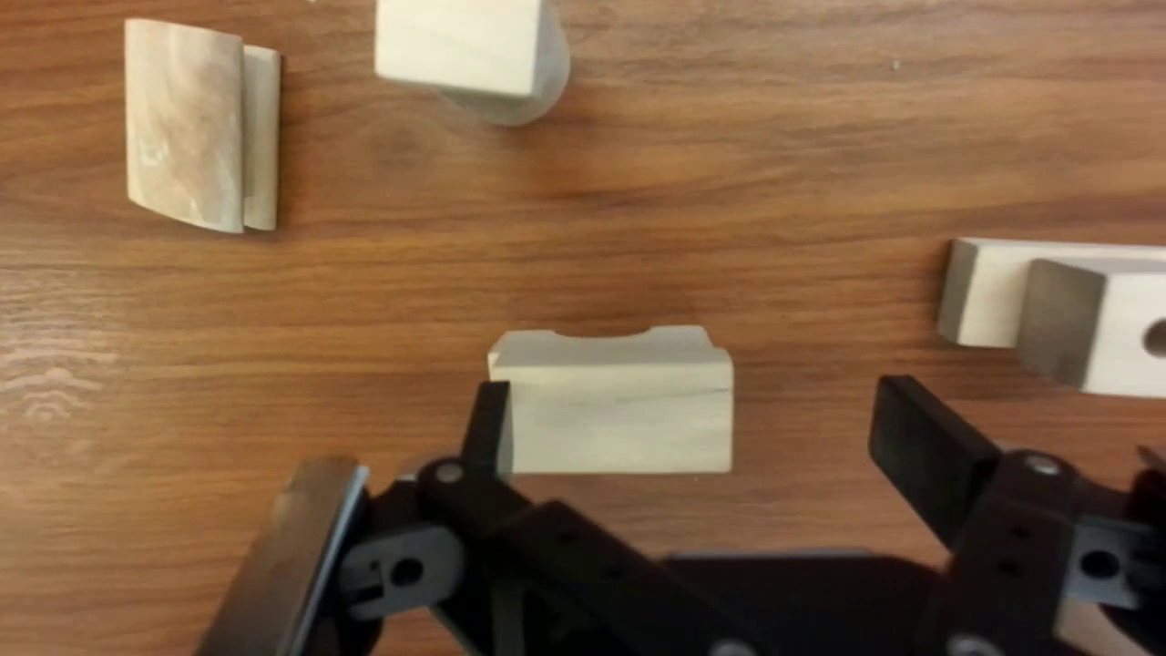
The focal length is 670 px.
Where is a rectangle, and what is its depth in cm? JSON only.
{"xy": [624, 423], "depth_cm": 17.3}
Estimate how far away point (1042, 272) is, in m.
0.171
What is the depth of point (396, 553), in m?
0.110
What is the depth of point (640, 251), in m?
0.203
